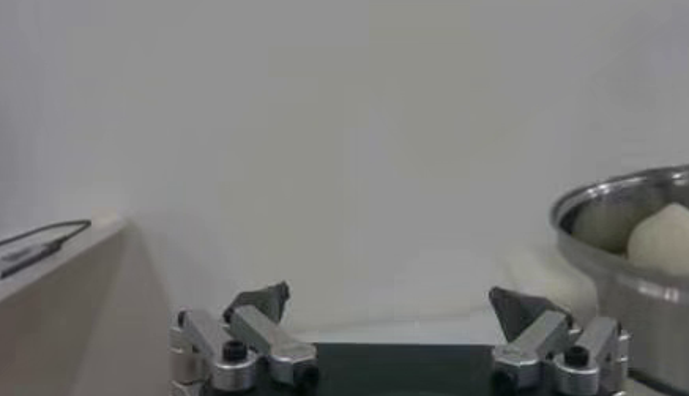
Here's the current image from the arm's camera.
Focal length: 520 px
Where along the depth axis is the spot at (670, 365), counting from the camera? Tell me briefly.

Its depth is about 28.4 cm.

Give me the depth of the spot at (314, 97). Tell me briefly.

The spot at (314, 97) sits about 66.4 cm away.

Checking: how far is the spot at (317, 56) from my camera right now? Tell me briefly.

Looks like 65.1 cm.

